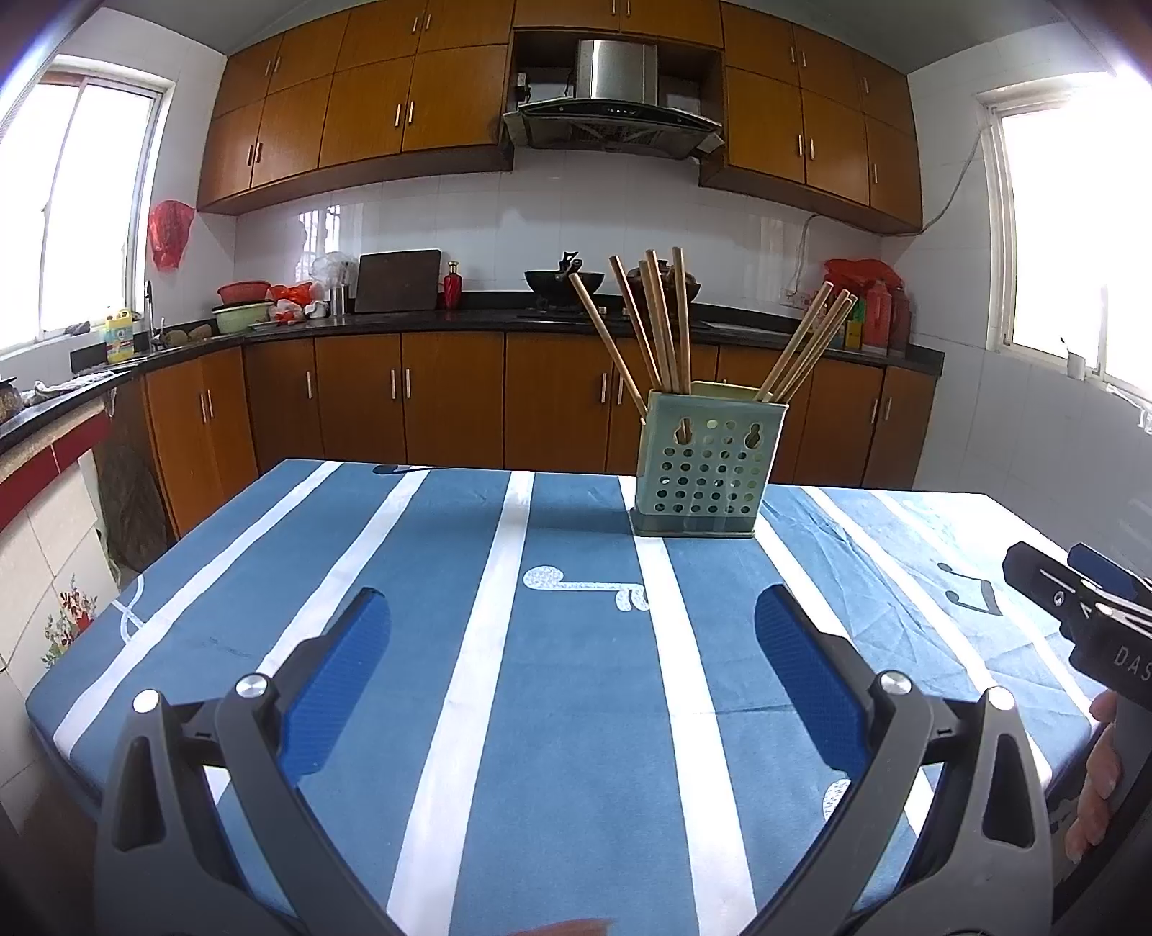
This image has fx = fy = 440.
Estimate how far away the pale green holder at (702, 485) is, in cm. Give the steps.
Physical span ~ 15.5 cm
Edges: (697, 536), (719, 383)
Span in the image = sqrt((719 - 697)**2 + (536 - 383)**2) = 155 px
Distance = focal length * physical span / span in the image = 440 * 15.5 / 155 = 44.0 cm
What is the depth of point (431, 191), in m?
1.717
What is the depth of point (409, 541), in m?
0.382
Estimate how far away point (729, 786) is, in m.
0.176
